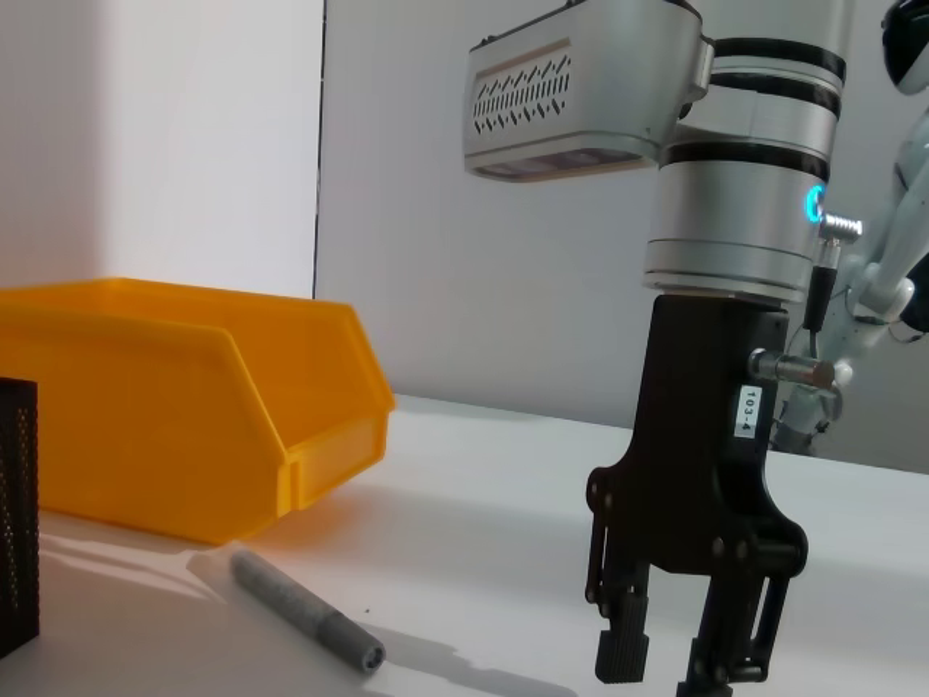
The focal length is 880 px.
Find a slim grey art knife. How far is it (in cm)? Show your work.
Location: (304, 609)
Edges: (295, 626), (316, 595)
Size in the image = √((316 − 295)² + (626 − 595)²) = 37 px
Physical size ≈ 1.6 cm
Depth = focal length × physical size / size in the image = 880 × 1.6 / 37 = 38.1 cm
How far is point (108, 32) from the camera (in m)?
0.585
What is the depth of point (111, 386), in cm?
46.5
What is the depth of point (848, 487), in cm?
64.8
